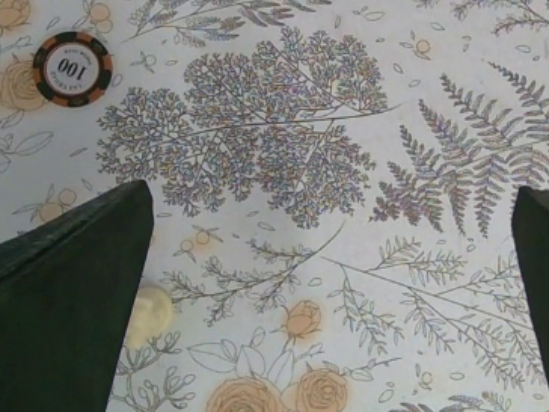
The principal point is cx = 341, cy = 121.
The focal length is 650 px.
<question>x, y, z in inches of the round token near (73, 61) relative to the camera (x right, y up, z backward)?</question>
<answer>-5.4, 1.2, -13.1</answer>
